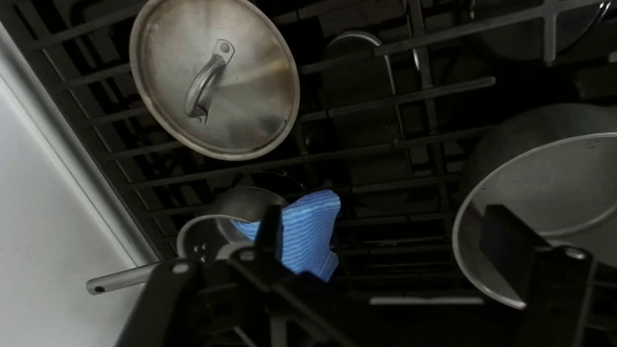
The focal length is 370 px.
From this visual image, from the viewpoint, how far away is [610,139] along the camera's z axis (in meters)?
0.33

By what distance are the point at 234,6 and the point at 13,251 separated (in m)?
0.45

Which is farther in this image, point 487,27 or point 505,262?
point 487,27

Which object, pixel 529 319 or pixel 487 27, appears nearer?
pixel 529 319

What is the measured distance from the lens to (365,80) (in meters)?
0.39

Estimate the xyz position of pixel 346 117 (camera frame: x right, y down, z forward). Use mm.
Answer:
(42, -63, 417)

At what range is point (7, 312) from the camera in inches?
19.57

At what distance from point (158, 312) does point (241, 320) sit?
33 mm

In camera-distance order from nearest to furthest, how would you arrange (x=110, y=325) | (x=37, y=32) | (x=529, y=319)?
(x=529, y=319)
(x=37, y=32)
(x=110, y=325)

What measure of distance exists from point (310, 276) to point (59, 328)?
61.4cm

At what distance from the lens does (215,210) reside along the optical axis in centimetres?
42.6

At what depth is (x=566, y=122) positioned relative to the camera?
0.27 metres

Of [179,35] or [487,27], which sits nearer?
[487,27]

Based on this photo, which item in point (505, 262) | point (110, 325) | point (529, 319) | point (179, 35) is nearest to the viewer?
point (529, 319)

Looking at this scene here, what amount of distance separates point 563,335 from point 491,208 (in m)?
0.09

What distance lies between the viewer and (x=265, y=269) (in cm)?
10.7

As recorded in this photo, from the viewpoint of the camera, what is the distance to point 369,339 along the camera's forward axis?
2.86 inches

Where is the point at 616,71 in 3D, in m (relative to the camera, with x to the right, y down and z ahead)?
(0.284, -0.094, 0.339)

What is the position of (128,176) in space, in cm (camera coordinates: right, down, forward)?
(-26.3, 0.4, 54.7)

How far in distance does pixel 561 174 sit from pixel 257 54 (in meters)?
0.33

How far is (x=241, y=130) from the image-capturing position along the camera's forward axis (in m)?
0.44

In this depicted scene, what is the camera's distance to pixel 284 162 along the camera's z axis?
0.45 meters

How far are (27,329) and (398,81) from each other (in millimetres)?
582
